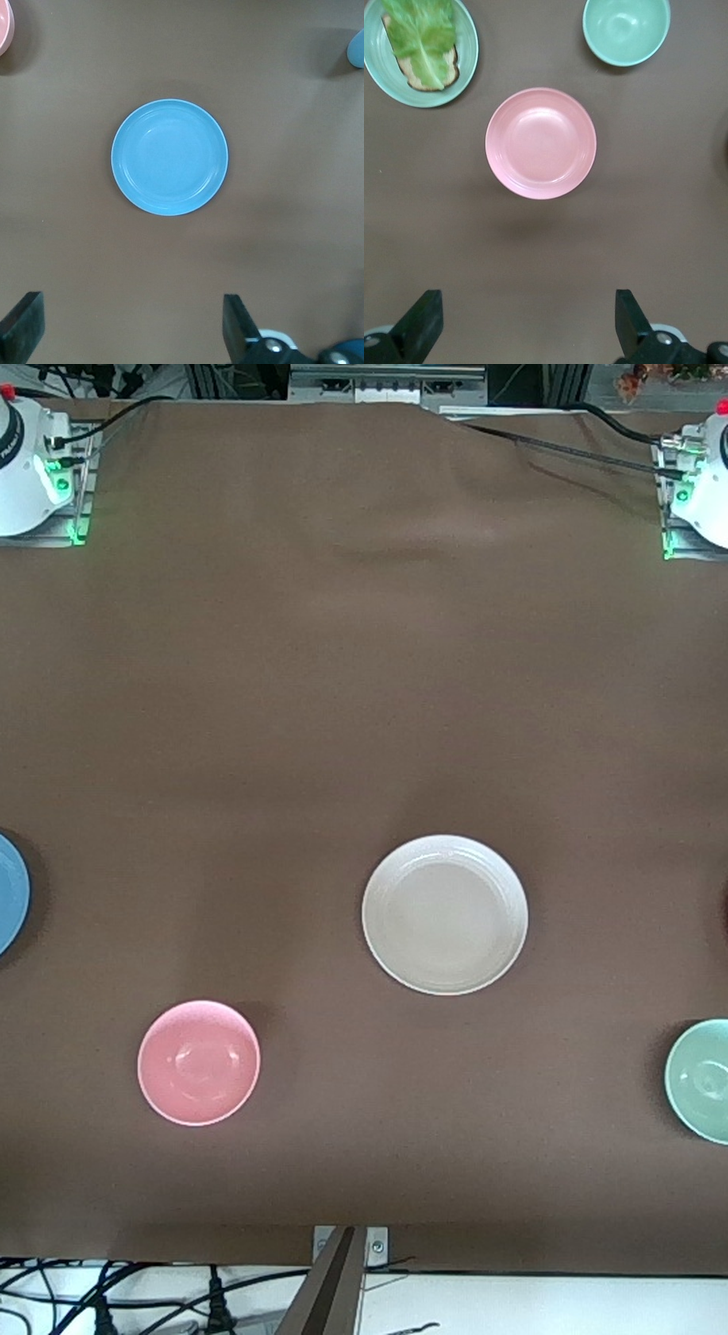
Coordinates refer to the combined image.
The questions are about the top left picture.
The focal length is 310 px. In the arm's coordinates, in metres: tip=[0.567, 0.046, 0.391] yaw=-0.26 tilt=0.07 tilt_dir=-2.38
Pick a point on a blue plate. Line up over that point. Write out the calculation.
Blue plate: at (170, 156)
Spot straight below the gripper: (156, 186)
Offset right in the picture ~ 0.026 m
Offset up in the picture ~ 0.053 m
Picture right, in the arm's axes = (cos(yaw), sin(yaw)) = (cos(-0.26), sin(-0.26)) = (0.966, -0.257)
Picture up, in the arm's axes = (-sin(yaw), cos(yaw)) = (0.257, 0.966)
Move = offset right * picture right + offset up * picture up = 0.026 * (0.966, -0.257) + 0.053 * (0.257, 0.966) = (0.039, 0.045) m
New position = tip + move = (0.567, 0.046) + (0.039, 0.045) = (0.606, 0.091) m
Length of the move = sqrt(0.039**2 + 0.045**2) = 0.060 m
Lined up before moving (within 0.02 m)? 0.060 >= 0.02, so no
